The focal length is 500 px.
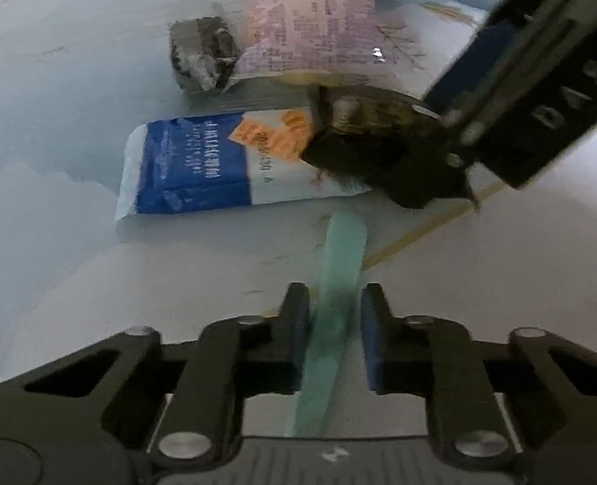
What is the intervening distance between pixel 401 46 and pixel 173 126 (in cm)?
13.5

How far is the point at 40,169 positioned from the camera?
20.6cm

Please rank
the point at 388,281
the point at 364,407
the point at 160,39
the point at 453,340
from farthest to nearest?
the point at 160,39, the point at 388,281, the point at 364,407, the point at 453,340

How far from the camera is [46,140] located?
21.5 cm

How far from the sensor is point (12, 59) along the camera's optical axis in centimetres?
24.8

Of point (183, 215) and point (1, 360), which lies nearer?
point (1, 360)

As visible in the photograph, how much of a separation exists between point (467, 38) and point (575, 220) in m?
0.131

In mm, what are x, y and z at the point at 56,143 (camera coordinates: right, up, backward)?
(-114, 43, -214)

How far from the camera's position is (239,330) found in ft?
0.327

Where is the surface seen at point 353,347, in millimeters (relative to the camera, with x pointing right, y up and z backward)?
(18, -36, -168)

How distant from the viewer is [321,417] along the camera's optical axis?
0.150 m

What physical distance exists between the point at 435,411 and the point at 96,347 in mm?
62

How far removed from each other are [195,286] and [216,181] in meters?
0.040

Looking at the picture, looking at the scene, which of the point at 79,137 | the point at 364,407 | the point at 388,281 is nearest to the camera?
the point at 364,407

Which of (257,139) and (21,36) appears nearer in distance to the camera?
(257,139)

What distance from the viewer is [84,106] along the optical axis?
22.7 centimetres

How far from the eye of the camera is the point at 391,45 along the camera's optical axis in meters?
0.256

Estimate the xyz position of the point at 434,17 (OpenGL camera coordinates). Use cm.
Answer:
(8.1, 13.4, -27.4)

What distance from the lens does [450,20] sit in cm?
27.3

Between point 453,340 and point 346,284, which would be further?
point 346,284

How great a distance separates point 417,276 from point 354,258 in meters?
0.025

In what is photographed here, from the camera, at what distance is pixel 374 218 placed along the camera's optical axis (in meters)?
0.196

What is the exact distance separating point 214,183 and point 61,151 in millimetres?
84
